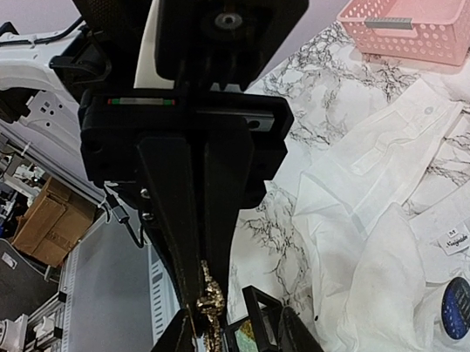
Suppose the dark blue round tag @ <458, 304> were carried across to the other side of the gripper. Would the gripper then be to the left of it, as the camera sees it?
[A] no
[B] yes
[A] no
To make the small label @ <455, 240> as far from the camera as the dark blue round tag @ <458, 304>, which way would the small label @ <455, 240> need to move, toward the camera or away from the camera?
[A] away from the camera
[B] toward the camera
[B] toward the camera
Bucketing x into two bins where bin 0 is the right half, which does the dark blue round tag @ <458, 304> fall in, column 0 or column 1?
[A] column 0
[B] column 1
[A] column 0
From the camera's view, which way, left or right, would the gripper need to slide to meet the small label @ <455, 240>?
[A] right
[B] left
[A] right
